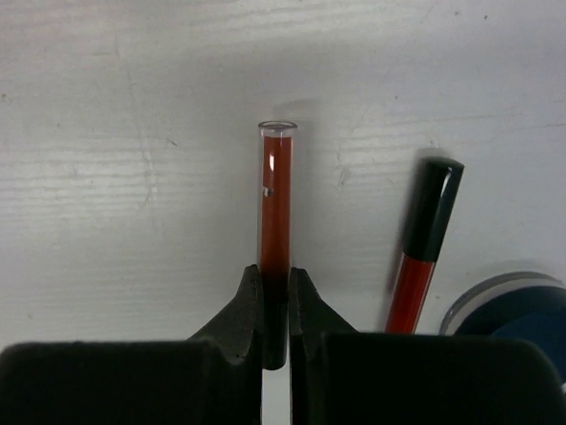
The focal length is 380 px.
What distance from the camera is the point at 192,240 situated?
15.3cm

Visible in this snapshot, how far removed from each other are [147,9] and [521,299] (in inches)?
6.73

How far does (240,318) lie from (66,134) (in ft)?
0.32

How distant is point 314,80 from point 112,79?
6.9 centimetres

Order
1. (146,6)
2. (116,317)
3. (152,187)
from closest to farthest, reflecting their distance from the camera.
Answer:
(146,6), (152,187), (116,317)

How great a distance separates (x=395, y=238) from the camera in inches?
6.06

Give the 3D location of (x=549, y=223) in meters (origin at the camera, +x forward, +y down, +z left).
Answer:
(0.152, 0.004, -0.108)

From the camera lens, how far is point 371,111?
0.442 ft

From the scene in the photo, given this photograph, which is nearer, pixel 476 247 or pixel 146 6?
pixel 146 6

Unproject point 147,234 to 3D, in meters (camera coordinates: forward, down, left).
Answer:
(0.151, 0.009, 0.055)

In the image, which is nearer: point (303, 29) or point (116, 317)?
point (303, 29)

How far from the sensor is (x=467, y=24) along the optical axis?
124 millimetres

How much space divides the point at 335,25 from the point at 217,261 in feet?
0.32

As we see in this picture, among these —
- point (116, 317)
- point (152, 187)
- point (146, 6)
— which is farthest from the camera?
point (116, 317)

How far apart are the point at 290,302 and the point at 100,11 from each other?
110 millimetres

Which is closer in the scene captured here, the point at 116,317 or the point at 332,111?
the point at 332,111

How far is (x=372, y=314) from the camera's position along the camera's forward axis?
0.17 meters

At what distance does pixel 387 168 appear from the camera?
14.3cm

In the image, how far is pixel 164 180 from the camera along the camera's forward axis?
5.63 inches

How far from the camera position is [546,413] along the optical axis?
30 mm

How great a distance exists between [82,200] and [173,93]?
0.06m

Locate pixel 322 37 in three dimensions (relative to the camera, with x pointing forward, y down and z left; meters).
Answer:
(0.125, -0.058, -0.013)

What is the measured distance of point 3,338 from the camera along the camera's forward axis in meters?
0.17
